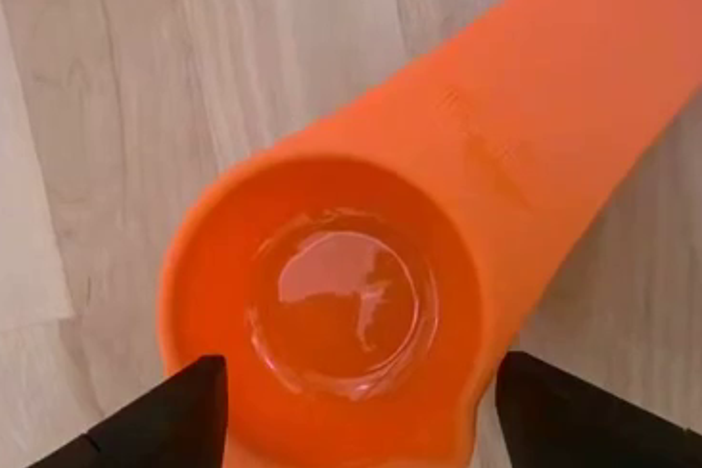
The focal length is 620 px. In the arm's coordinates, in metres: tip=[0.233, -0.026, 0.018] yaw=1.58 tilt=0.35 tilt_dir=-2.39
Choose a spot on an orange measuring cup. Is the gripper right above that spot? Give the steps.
Orange measuring cup: pixel (367, 254)
Going straight down, the gripper lands at: (379, 370)
Error right in the image ≈ -0.003 m
Error up in the image ≈ 0.023 m
Image right, in the arm's axes = (cos(yaw), sin(yaw)) = (cos(1.58), sin(1.58)) = (-0.009, 1.000)
Image up, in the arm's axes = (-sin(yaw), cos(yaw)) = (-1.000, -0.009)
Move = error right × image right + error up × image up = -0.003 × (-0.009, 1.000) + 0.023 × (-1.000, -0.009) = (-0.023, -0.003) m
Goal = tip + move = (0.233, -0.026) + (-0.023, -0.003) = (0.210, -0.029) m
Length of the move = √((-0.023)² + (-0.003)²) = 0.023 m
Lined up (within 0.02 m)? 0.023 ≥ 0.02, so no
